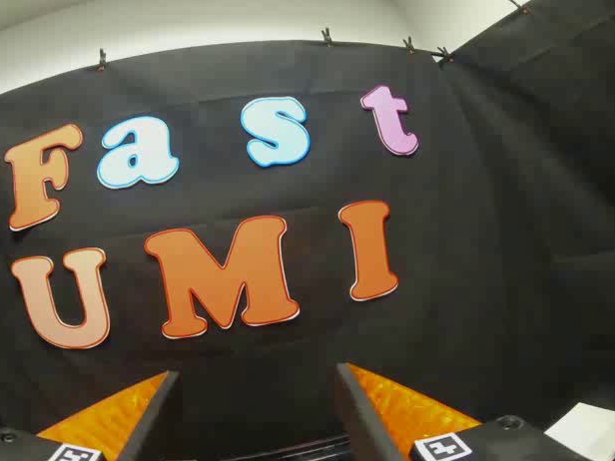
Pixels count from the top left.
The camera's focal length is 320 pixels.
checking depth order, the surface at x=15, y=164 or the surface at x=127, y=10 nearer the camera? The surface at x=15, y=164
depth check: the surface at x=214, y=298 beyond the surface at x=336, y=244? (Y/N) N
Could you work out the distance between the surface at x=184, y=108 and the surface at x=127, y=10 in centimetres? 86.2 cm
Who's farther from the camera here, the surface at x=310, y=114 or the surface at x=244, y=414? The surface at x=310, y=114
How far back from the lens is the surface at x=184, y=108 in centimetres? 86.6 cm
